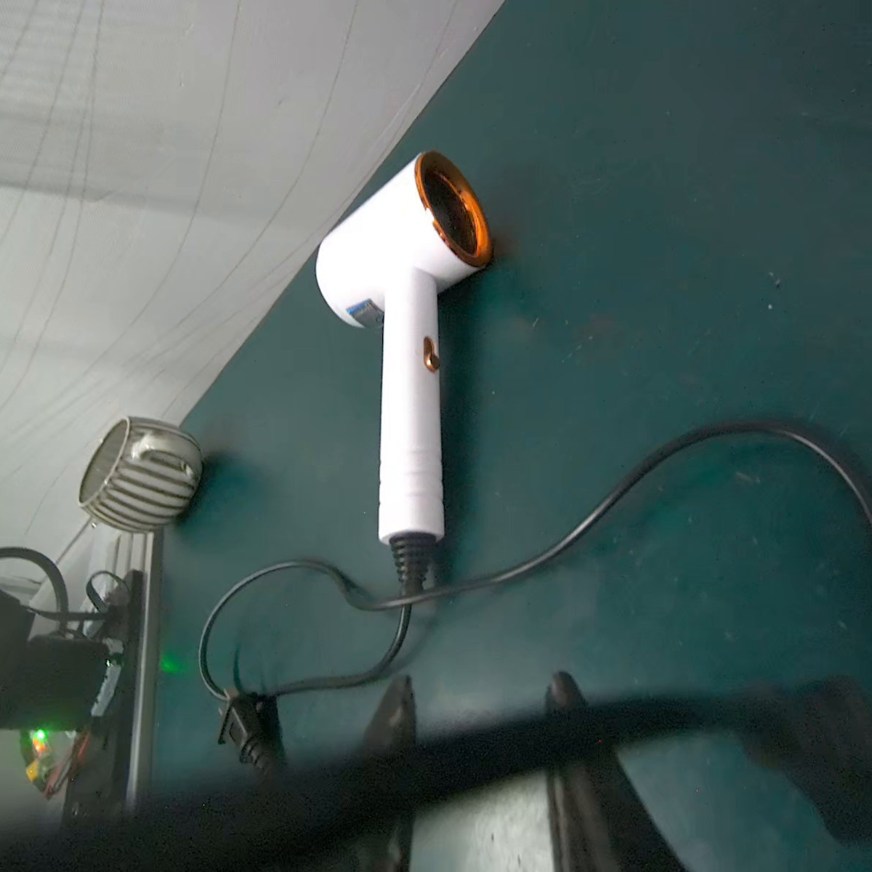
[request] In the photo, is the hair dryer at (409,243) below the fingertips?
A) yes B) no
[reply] B
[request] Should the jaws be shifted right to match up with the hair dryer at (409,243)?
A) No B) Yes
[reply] A
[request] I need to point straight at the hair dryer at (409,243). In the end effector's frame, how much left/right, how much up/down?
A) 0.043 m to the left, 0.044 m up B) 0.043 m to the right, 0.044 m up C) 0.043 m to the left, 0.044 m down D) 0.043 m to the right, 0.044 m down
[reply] A
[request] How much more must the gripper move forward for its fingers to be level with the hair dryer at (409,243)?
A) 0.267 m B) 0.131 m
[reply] A
